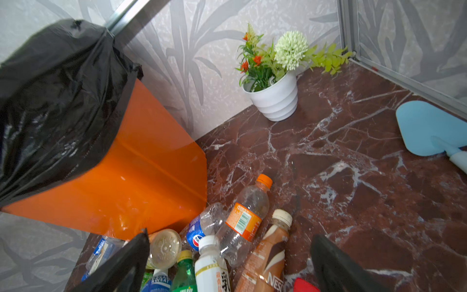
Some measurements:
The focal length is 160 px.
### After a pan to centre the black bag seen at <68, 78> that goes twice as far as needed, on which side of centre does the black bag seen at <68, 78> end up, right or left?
Right

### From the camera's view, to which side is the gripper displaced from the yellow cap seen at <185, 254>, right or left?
Right

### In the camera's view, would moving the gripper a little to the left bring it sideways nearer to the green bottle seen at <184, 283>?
Yes

